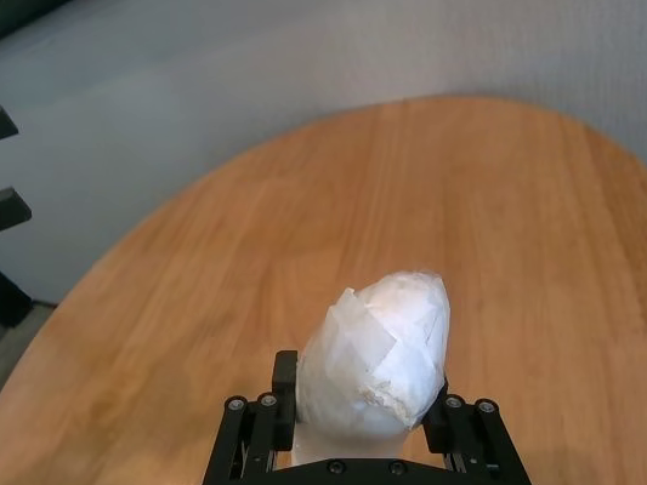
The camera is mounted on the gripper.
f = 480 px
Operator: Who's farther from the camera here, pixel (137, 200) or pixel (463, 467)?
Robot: pixel (137, 200)
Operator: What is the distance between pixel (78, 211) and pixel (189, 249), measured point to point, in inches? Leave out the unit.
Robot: 34.2
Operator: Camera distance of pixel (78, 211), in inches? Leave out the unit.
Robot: 48.5
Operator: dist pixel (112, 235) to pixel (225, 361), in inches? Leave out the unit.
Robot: 39.7
